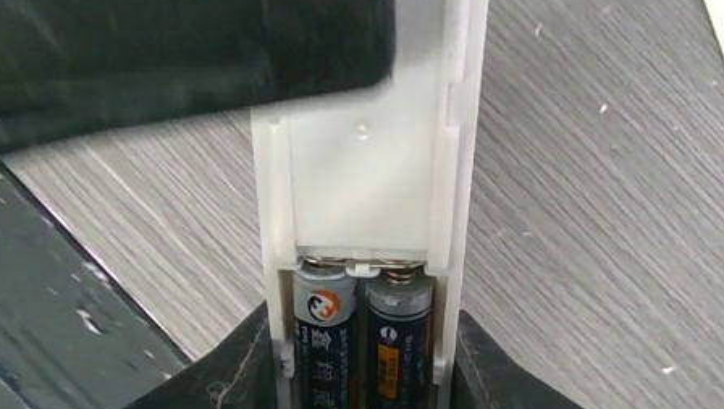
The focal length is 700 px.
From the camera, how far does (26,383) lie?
0.275m

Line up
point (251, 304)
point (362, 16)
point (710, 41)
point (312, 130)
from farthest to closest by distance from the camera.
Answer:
point (251, 304), point (710, 41), point (312, 130), point (362, 16)

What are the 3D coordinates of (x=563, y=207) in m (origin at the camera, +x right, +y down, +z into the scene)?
(0.070, 0.001, 0.242)

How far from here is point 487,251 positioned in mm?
247

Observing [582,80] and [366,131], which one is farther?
[582,80]

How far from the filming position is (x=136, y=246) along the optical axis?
0.265 metres

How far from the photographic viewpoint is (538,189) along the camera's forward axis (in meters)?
0.243

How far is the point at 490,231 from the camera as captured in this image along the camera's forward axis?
0.808 feet

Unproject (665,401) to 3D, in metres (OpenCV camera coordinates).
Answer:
(0.108, 0.071, 0.243)

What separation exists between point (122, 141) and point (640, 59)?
0.186 meters

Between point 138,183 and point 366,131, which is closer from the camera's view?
point 366,131

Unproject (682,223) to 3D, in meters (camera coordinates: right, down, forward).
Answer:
(0.110, 0.007, 0.237)

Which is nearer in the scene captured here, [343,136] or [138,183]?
[343,136]

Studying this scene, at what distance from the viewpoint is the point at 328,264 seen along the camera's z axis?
0.102 meters

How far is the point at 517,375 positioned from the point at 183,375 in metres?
0.048

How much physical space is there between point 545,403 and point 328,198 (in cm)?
4.0

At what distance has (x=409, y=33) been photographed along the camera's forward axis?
85mm

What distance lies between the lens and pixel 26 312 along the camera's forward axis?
0.273 m

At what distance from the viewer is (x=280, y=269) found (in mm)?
102

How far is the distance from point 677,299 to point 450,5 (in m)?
0.194

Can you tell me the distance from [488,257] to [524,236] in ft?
0.048

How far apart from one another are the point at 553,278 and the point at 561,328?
0.019 meters

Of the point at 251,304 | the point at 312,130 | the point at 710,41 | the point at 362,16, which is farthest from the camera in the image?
the point at 251,304
